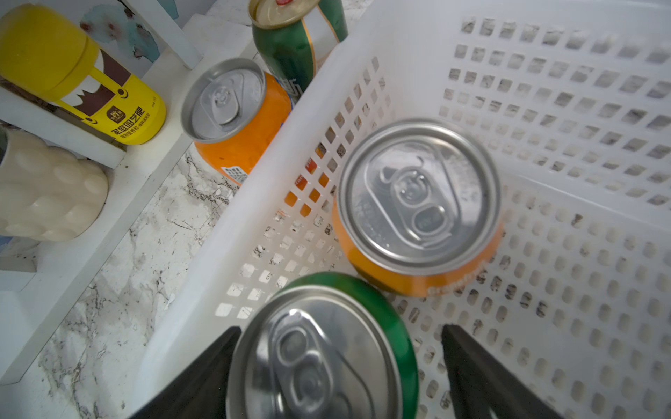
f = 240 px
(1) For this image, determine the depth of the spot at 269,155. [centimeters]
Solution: Roughly 9.8cm.
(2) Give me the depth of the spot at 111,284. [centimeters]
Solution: Roughly 25.5cm.
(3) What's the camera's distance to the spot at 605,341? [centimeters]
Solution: Roughly 14.2cm.
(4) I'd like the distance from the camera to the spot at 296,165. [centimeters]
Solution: Roughly 10.2cm.
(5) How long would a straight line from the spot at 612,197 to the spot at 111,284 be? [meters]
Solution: Roughly 0.446m.
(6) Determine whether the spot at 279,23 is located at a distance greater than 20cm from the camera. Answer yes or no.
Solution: No.
